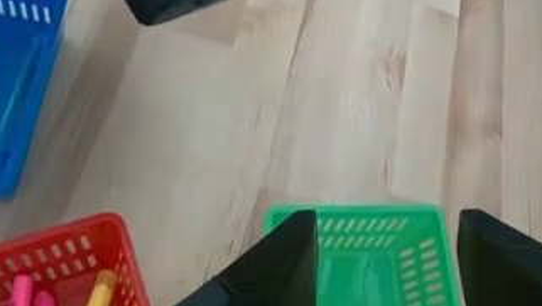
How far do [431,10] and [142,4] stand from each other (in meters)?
0.31

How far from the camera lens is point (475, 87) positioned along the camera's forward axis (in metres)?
0.45

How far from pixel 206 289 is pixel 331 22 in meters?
0.40

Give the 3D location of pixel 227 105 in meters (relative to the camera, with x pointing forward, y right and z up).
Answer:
(0.401, -0.030, 0.034)

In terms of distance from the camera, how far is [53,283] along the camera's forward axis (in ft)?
1.07

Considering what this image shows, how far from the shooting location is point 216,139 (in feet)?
1.28

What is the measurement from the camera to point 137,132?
1.246 ft

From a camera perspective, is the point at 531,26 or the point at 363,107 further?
the point at 531,26

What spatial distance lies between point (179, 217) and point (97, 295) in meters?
0.07

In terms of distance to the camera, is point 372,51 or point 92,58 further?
point 372,51

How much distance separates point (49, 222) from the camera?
0.35 metres

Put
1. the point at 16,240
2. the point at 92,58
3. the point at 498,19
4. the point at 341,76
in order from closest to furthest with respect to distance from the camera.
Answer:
the point at 16,240
the point at 92,58
the point at 341,76
the point at 498,19

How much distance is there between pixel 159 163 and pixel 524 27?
0.36 m

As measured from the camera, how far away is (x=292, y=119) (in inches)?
15.99

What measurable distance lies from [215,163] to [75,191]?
0.09 meters

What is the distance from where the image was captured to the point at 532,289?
70mm

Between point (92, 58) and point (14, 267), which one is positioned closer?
point (14, 267)

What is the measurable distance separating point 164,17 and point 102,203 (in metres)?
0.14

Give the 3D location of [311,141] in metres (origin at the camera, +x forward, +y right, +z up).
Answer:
(0.402, 0.031, 0.009)

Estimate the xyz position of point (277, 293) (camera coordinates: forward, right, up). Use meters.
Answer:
(0.071, 0.001, -0.018)

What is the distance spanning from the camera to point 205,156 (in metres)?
0.38

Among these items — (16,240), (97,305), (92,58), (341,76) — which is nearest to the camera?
(16,240)

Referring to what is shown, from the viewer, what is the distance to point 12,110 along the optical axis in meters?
0.37
